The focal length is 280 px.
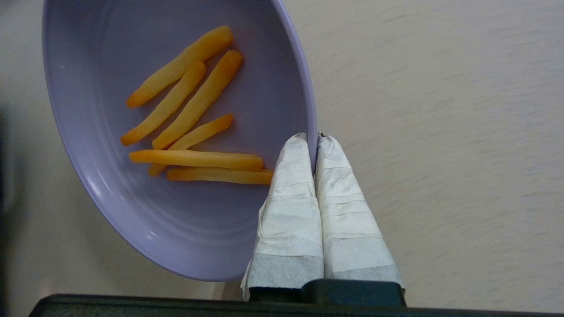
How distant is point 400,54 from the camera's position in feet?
0.640

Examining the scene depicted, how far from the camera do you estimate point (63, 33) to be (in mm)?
179

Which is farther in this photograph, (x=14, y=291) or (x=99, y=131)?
(x=14, y=291)

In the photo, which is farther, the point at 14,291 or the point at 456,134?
the point at 14,291

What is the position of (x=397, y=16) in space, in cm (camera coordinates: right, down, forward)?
(7.7, -9.6, 19.0)

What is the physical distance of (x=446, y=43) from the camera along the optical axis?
188mm

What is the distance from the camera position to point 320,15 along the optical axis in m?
0.201

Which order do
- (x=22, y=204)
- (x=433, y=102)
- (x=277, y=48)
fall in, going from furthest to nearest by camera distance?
(x=22, y=204) → (x=433, y=102) → (x=277, y=48)

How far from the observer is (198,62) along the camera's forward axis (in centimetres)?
17.4

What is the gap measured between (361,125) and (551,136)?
12.2 cm

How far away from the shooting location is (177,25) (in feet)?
0.580

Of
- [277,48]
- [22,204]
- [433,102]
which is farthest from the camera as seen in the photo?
[22,204]

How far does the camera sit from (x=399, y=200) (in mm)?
221

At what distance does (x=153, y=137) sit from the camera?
0.201 meters

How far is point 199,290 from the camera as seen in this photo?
281 mm

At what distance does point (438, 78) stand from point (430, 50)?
19mm

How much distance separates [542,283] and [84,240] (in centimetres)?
40.5

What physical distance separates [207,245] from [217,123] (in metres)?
0.082

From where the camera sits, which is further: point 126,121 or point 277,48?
point 126,121

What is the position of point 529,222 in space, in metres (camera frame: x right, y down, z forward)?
(0.176, 0.045, 0.201)

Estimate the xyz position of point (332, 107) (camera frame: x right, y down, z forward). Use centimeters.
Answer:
(3.7, -3.9, 21.1)

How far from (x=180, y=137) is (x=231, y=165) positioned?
4.4 cm
